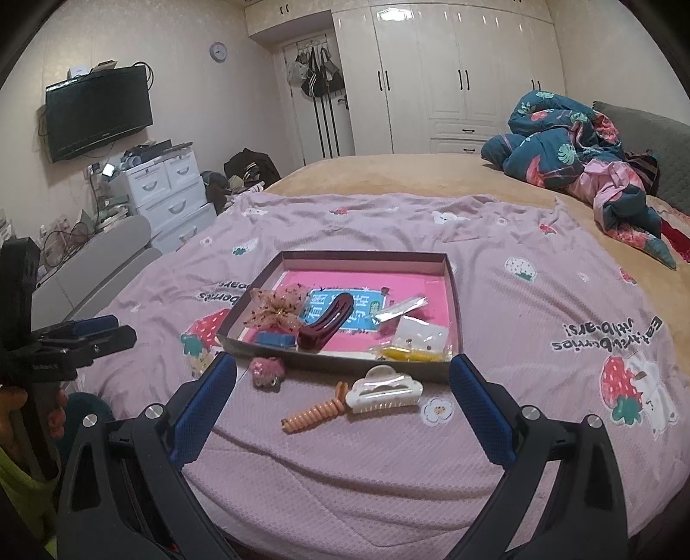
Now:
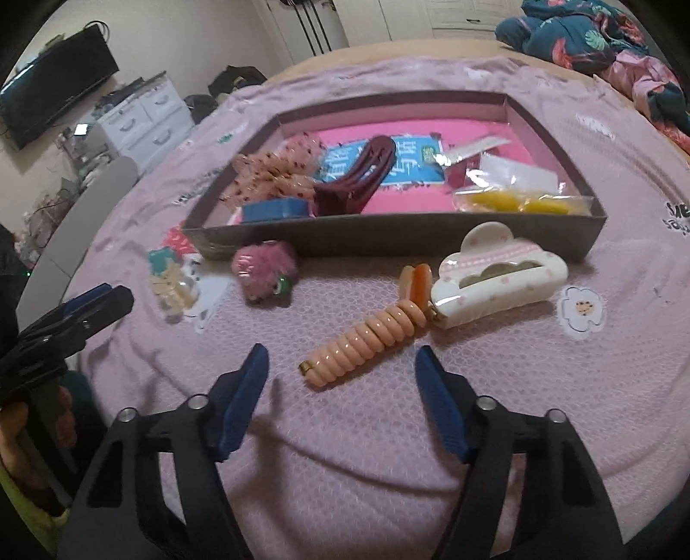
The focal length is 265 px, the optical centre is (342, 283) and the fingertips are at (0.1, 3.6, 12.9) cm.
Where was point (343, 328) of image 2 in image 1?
[305, 406]
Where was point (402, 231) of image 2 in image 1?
[339, 364]
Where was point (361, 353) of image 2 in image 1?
[311, 418]
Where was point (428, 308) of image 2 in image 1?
[344, 403]
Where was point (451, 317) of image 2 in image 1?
[354, 409]
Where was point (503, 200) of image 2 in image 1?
[394, 353]
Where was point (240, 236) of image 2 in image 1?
[253, 348]
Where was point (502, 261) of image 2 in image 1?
[386, 384]
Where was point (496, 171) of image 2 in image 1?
[408, 328]
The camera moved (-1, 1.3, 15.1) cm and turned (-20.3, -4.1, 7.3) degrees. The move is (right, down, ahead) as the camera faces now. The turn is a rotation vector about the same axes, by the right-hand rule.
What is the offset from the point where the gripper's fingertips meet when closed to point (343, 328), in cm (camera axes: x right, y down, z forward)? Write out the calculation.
Match in image 1: (305, 406)
Lens distortion: too large to triangulate
Depth by eye ≈ 14.0 cm
Right of the camera = (x - centre x) · depth / focal length = (343 - 342) · 14.0 / 265 = 0.1 cm
Down from the camera = (y - centre y) · depth / focal length = (328 - 283) · 14.0 / 265 = 2.4 cm
Offset = (right, down, depth) - fingertips = (0.1, 2.4, 14.0) - (0.1, 3.6, 12.9) = (0.0, -1.2, 1.1) cm
Is that point where the fingertips would close? maybe
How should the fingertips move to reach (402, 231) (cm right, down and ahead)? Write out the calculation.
Match in image 1: (339, 364)
Lens distortion: small
Without the rotation = (339, 364) rotated by (20.3, 4.1, -7.3) degrees = (362, 267)
Disparity in x = 362 - 402 = -40 px
Pixels from centre = 362 - 342 = 20 px
Depth = (focal length · move right - pixels from centre · move ahead) / disparity = (265 · (-1) - 20 · 15.1) / (-40) = (-265 - 302) / (-40) = -567 / (-40) = 14.2 cm
Right of the camera = (x - centre x) · depth / focal length = (402 - 342) · 14.2 / 265 = 3.2 cm
Down from the camera = (y - centre y) · depth / focal length = (231 - 283) · 14.2 / 265 = -2.8 cm
Offset = (right, down, depth) - fingertips = (3.2, -2.8, 14.2) - (0.1, 3.6, 12.9) = (3.1, -6.4, 1.3) cm
Is that point where the fingertips would close? no
